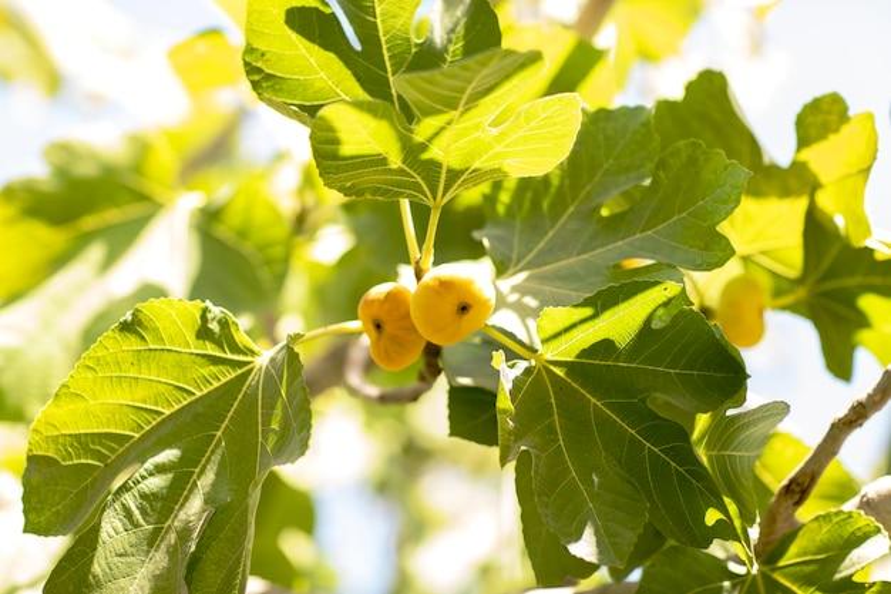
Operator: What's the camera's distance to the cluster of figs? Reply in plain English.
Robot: The depth at the cluster of figs is 75.4 cm.
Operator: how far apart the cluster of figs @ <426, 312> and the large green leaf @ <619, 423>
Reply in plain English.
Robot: The straight-line distance between the cluster of figs @ <426, 312> and the large green leaf @ <619, 423> is 10.0 cm.
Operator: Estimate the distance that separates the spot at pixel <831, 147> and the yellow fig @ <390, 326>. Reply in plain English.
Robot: The spot at pixel <831, 147> and the yellow fig @ <390, 326> are 27.5 cm apart.
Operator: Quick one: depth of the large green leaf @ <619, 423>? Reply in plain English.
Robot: The camera sees the large green leaf @ <619, 423> at a depth of 76.6 cm.
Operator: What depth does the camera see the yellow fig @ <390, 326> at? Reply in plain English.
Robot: As far as I can tell, the yellow fig @ <390, 326> is 77.9 cm from the camera.
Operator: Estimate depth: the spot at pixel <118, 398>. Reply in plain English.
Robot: Relative to the camera, the spot at pixel <118, 398> sits at a depth of 78.0 cm.
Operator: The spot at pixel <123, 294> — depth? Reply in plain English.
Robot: The range from the camera to the spot at pixel <123, 294> is 113.6 cm.
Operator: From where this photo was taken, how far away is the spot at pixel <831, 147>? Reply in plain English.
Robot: From where the picture was taken, the spot at pixel <831, 147> is about 90.4 cm away.
